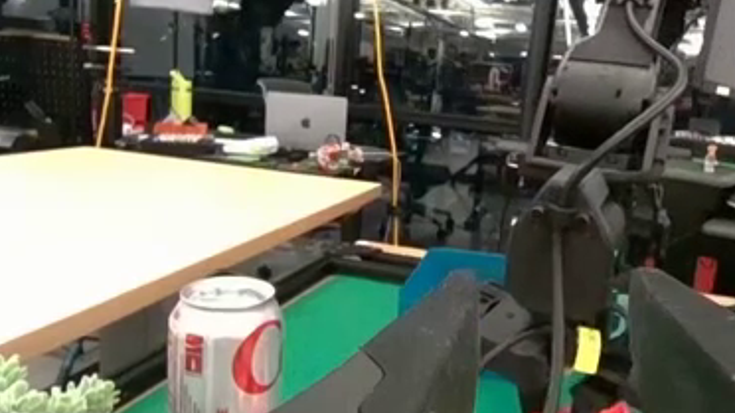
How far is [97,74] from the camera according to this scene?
8.525 ft

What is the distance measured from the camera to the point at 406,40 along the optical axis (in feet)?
11.419

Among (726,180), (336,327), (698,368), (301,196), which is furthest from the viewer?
(301,196)

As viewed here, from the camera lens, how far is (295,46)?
3506mm

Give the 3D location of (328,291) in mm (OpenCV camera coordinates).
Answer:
(-43, 100, 780)

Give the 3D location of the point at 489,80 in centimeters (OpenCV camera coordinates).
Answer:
(66.1, -68.7, 340.9)

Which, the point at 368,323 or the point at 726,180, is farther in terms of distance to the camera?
the point at 726,180

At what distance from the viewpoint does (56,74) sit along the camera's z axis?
100.80 inches

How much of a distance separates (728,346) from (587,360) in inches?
13.10

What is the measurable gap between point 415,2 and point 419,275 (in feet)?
9.924

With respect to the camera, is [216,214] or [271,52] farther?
[271,52]

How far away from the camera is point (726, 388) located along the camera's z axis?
0.063 metres

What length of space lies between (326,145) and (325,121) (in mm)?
201

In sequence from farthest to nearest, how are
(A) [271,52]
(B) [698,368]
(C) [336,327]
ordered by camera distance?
(A) [271,52]
(C) [336,327]
(B) [698,368]

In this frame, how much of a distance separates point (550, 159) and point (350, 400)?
0.340 meters

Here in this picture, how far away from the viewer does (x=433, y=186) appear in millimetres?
3585

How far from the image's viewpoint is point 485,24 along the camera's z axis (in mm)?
3376

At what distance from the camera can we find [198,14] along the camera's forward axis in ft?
11.760

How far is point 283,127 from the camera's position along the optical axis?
2.662 metres

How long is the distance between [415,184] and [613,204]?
10.651 feet

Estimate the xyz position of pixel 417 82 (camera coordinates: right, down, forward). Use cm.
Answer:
(28.2, -68.1, 349.3)

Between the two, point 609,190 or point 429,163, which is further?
point 429,163

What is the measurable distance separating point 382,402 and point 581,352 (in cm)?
34.4
